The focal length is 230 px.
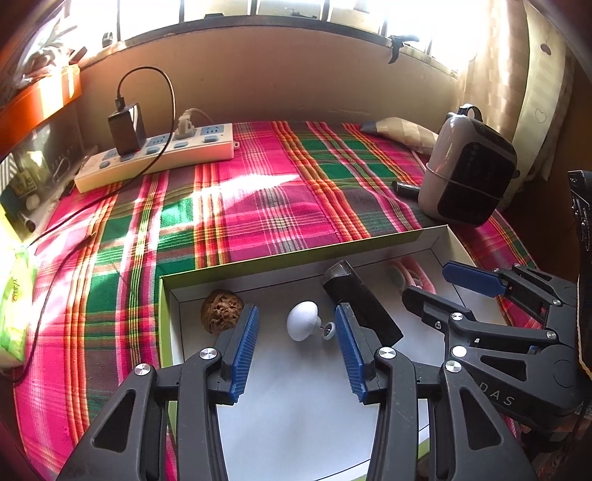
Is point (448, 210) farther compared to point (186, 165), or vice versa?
point (186, 165)

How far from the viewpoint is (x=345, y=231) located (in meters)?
0.209

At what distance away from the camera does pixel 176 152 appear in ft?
0.788

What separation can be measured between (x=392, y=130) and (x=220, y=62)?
1.154ft

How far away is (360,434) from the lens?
0.344 ft

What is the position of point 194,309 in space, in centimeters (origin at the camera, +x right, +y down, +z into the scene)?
(-7.1, 4.1, 14.6)

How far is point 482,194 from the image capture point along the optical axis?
0.616ft

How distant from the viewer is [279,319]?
15.0 cm

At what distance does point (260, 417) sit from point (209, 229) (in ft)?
0.512

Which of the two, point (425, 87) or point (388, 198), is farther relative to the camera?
point (425, 87)

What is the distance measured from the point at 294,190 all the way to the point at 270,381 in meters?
0.187

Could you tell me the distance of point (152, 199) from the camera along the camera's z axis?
0.707 feet

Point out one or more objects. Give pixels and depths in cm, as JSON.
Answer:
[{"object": "shallow box", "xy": [303, 255], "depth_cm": 14.7}, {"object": "white knob", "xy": [302, 320], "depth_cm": 12.9}, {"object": "walnut", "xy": [221, 312], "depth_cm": 12.5}]

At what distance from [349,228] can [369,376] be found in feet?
0.524

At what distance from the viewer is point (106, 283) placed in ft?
0.480

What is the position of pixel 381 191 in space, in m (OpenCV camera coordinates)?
(0.106, -0.074, 0.261)

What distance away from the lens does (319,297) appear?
6.41 inches

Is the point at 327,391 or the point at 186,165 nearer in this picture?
the point at 327,391
